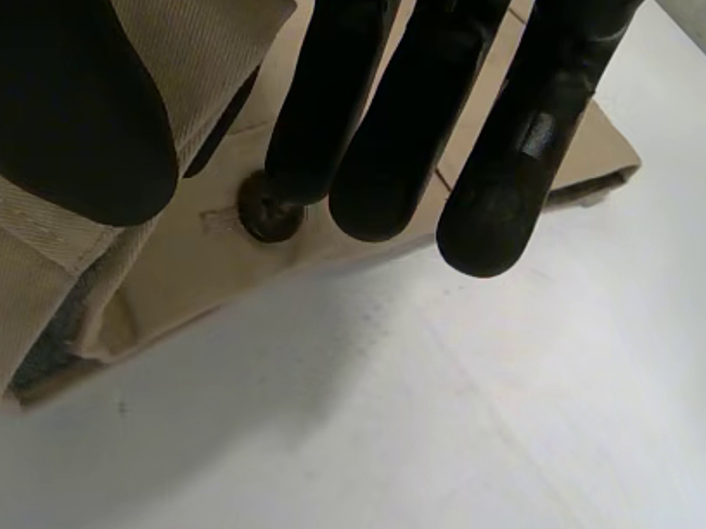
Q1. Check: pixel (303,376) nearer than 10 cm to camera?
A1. Nope.

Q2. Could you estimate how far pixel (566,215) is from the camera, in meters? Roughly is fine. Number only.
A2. 0.31

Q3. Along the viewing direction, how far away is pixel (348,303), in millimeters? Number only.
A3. 200

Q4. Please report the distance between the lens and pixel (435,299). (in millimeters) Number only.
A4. 223

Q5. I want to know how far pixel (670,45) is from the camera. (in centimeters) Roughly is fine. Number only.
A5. 58

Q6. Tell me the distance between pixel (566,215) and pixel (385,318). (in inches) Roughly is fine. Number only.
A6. 5

